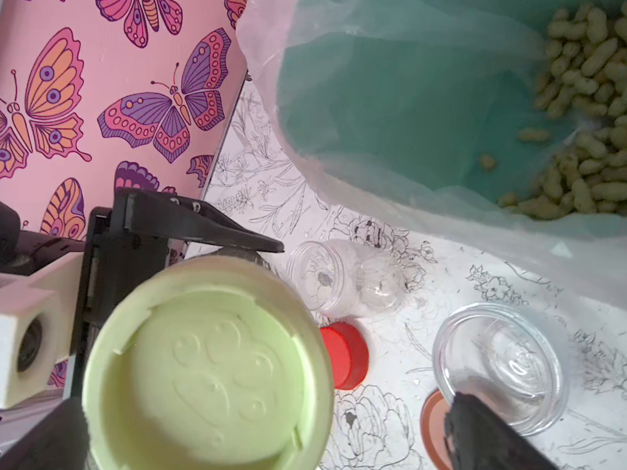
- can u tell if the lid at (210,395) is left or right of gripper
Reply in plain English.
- In this image, the lid at (210,395) sits on the gripper's left.
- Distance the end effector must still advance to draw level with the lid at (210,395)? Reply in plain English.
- To be level with the lid at (210,395), the gripper must still advance 0.8 inches.
